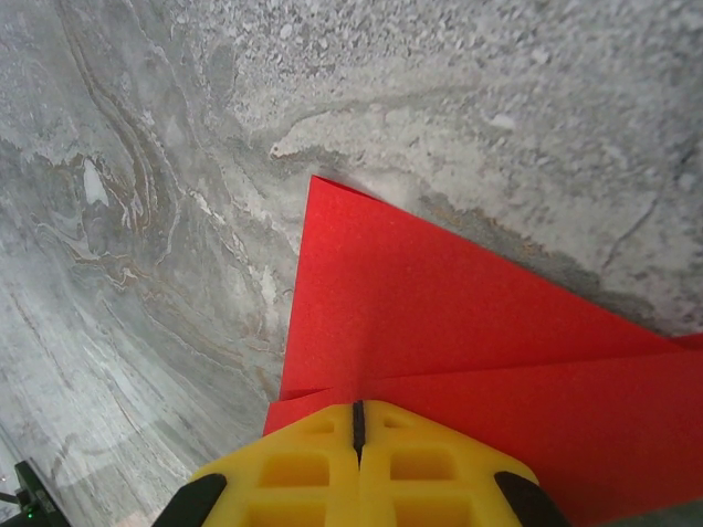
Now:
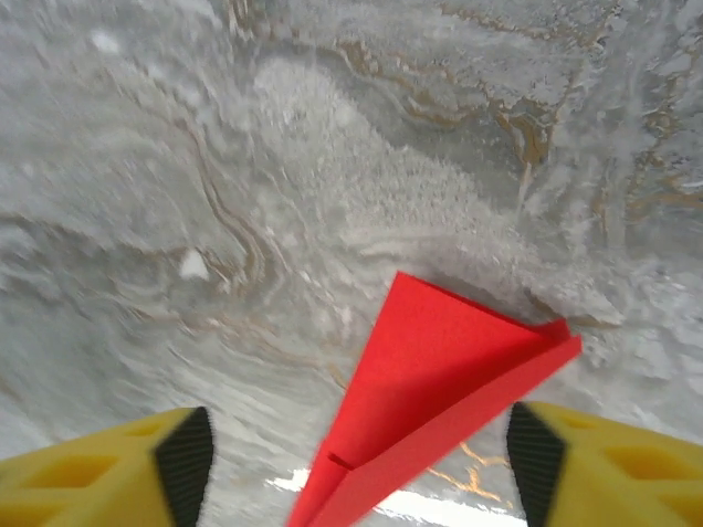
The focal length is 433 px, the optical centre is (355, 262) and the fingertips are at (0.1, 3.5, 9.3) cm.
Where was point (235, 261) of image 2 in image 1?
[126, 175]
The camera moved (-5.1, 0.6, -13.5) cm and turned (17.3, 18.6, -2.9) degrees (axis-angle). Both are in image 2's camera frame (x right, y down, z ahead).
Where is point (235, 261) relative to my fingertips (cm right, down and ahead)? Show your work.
Same point in image 1: (126, 175)
Lens distortion: small
Without the rotation = (126, 175) rotated by (-17.3, -18.6, 2.9) degrees = (-89, 284)
Disparity in x = -89 − 235 = -324 px
Pixels from centre = -89 − 355 = -444 px
Depth = (focal length × move right − pixels from centre × move ahead) ÷ disparity = (433 × (-5.1) − (-444) × (-13.5)) ÷ (-324) = (-2208.3 − 5994) ÷ (-324) = -8202.3 ÷ (-324) = 25.3 cm
Right of the camera = (x − centre x) × depth ÷ focal length = (235 − 355) × 25.3 ÷ 433 = -7.0 cm
Down from the camera = (y − centre y) × depth ÷ focal length = (261 − 262) × 25.3 ÷ 433 = -0.1 cm
Offset = (right, down, depth) − fingertips = (-7.0, -0.1, 25.3) − (0.1, 3.5, 9.3) = (-7.1, -3.6, 16.0) cm
If I closed now, would that point be between the fingertips? no
